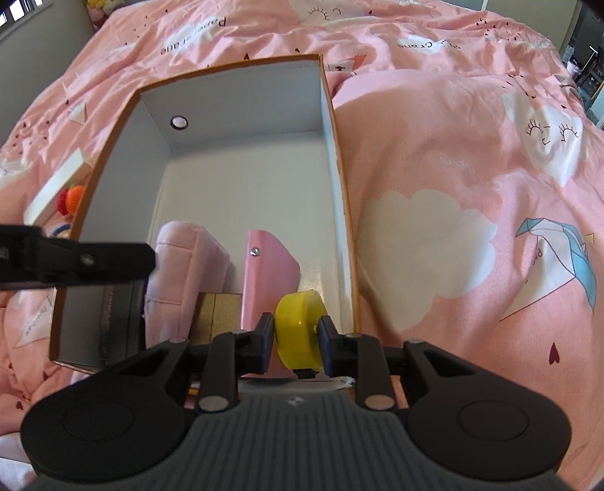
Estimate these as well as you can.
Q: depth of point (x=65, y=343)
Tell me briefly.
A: 16.1 cm.
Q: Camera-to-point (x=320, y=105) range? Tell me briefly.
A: 30.2 cm from the camera.
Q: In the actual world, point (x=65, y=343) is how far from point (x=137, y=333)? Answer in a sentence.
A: It's about 6.9 cm.
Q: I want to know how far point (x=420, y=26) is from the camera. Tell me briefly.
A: Approximately 53.2 cm.
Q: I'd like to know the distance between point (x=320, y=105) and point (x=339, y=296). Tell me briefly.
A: approx 22.0 cm
